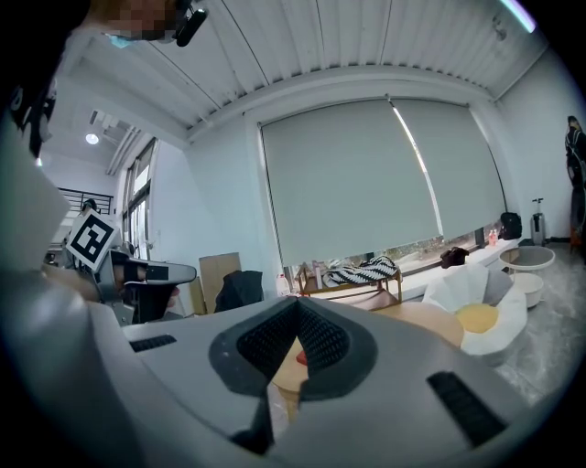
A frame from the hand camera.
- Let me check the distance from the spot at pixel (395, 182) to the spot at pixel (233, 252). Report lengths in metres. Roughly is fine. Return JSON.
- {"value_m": 1.8}
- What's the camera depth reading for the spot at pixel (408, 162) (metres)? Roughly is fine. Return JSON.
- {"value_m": 1.2}
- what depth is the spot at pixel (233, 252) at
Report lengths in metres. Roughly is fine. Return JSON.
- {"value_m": 1.4}
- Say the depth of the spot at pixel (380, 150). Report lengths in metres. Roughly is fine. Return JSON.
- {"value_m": 1.2}
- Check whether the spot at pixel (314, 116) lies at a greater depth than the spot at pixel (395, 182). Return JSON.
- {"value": true}
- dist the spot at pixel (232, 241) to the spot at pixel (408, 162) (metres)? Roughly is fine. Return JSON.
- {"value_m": 2.1}
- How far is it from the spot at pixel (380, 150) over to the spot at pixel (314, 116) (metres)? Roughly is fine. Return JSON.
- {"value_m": 0.9}
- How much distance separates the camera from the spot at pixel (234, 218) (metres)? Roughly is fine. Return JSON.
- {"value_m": 1.4}
